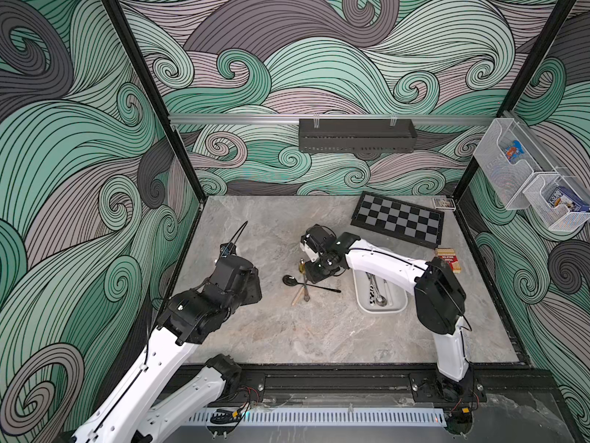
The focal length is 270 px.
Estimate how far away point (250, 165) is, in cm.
116.3
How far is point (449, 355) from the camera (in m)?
0.593
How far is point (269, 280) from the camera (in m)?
0.970
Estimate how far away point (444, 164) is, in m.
1.163
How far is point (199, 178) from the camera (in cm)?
119.7
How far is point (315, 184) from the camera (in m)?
1.221
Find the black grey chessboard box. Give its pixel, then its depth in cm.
(382, 214), 112.4 cm
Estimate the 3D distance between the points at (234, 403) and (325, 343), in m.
0.294
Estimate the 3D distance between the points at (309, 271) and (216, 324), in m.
0.355
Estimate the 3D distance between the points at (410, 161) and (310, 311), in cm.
73.2
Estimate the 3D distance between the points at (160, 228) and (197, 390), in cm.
59.5
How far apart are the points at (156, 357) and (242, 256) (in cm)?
62.4
